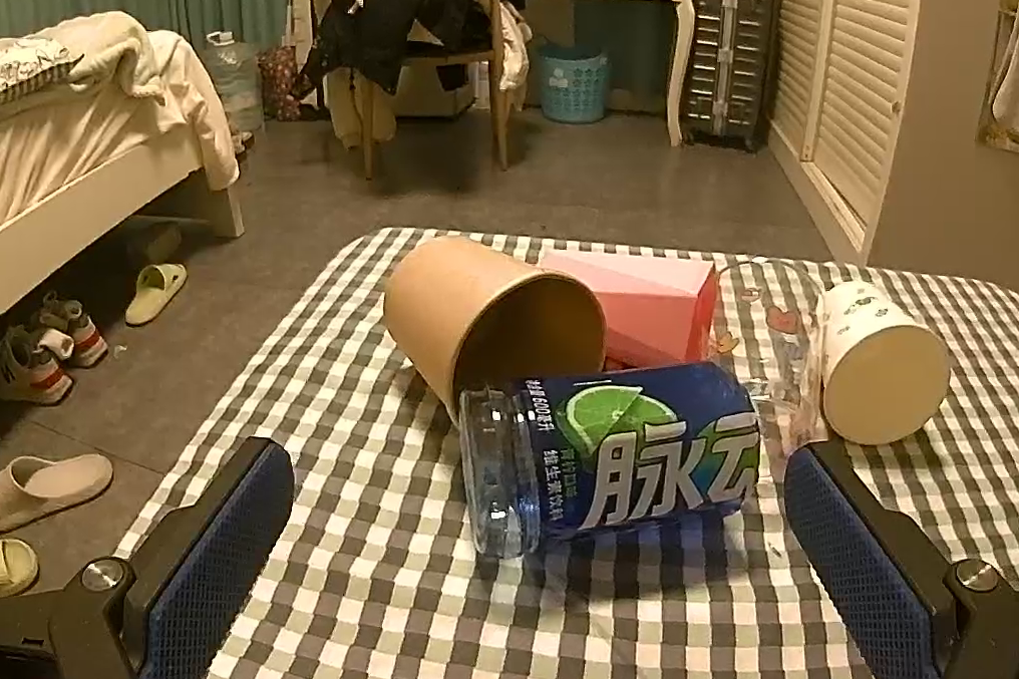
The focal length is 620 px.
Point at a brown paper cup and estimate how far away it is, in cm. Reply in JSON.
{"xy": [472, 315], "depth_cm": 25.1}
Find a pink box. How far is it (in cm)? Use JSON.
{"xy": [657, 302], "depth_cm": 31.1}
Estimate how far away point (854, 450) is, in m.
0.28
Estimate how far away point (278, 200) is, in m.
1.84
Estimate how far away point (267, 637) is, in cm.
18.8
